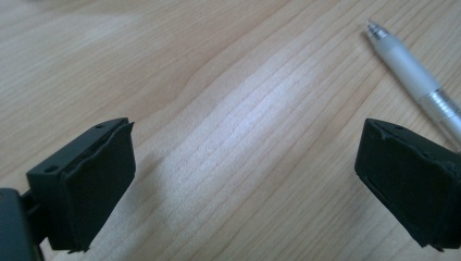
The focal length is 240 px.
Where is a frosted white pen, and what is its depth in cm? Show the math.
Position in the image: (421, 85)
Edge pixels: (408, 90), (428, 73)
Size in pixels = sqrt((428 - 408)**2 + (90 - 73)**2) = 26 px
Physical size ~ 1.3 cm
Distance from the camera = focal length * physical size / size in pixels = 240 * 1.3 / 26 = 12.0 cm
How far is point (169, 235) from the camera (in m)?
0.097
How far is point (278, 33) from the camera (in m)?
0.142
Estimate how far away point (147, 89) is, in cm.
12.3
